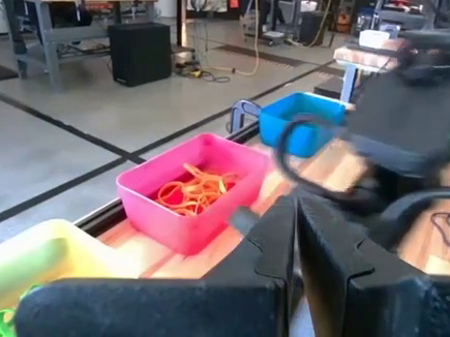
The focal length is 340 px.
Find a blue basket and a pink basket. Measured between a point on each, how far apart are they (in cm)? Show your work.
Blue basket: at (309, 136), depth ≈ 61.1 cm
Pink basket: at (185, 233), depth ≈ 36.7 cm
Offset across the image ≈ 20.4 cm
Depth offset = 61.1 - 36.7 = 24.4 cm
Distance = √(offset across the image² + depth offset²) = √(20.4² + 24.4²) = 31.8 cm
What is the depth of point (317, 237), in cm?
7.8
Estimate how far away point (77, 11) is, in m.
3.135
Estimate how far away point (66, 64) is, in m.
3.827
